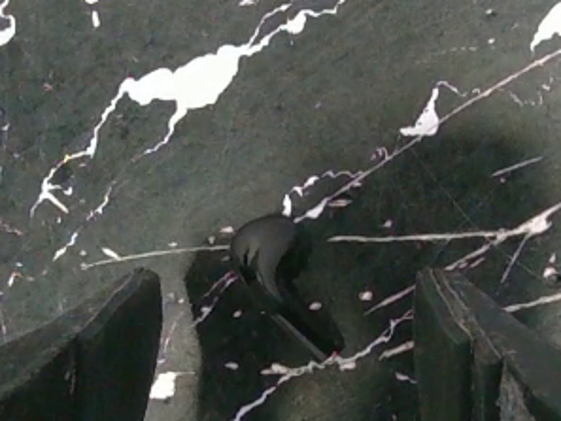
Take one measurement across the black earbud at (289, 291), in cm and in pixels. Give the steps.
Actual size ~ 3.3 cm
Edge pixels: (255, 222), (323, 359)
Size in pixels = sqrt((323 - 255)**2 + (359 - 222)**2) = 153 px
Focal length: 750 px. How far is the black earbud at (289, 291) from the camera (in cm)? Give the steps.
Depth = focal length * actual size / size in pixels = 750 * 3.3 / 153 = 16.2 cm
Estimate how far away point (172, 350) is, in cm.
16.7
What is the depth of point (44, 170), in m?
0.173
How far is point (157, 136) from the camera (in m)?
0.168
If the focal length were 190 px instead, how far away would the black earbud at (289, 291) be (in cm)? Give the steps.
Depth = focal length * actual size / size in pixels = 190 * 3.3 / 153 = 4.1 cm
